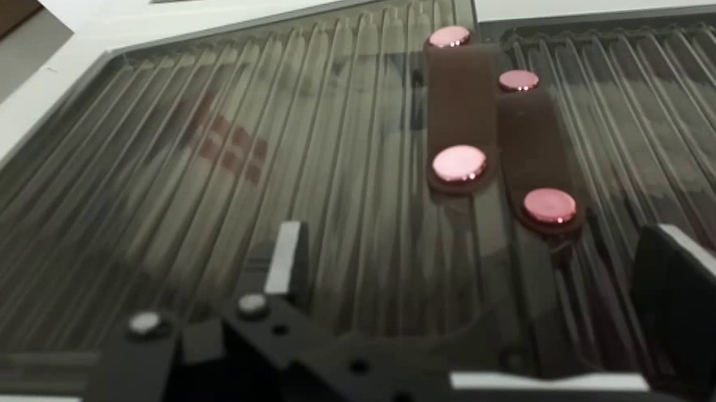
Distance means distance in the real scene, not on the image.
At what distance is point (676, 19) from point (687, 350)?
0.195 m

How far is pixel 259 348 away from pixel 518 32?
232 millimetres

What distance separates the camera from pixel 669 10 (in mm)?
276

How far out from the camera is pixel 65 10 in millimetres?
655

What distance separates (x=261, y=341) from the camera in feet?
0.347

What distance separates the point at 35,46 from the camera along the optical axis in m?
1.215

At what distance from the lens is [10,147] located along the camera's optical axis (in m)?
0.265

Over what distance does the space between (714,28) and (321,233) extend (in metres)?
0.206

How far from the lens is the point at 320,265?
191 mm

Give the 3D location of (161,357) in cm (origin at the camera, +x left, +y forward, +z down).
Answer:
(3.3, 10.0, 2.6)

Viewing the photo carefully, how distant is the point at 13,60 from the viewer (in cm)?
118.4

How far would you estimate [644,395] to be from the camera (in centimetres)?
9.7

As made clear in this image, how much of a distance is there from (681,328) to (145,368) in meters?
0.117

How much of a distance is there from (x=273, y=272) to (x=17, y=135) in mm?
202

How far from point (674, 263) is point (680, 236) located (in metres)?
0.010

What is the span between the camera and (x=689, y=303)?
5.37 inches

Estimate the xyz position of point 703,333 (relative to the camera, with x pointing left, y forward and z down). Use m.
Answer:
(-0.076, 0.132, 0.029)

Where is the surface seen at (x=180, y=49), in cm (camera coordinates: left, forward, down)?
(9.8, 32.5, -8.4)
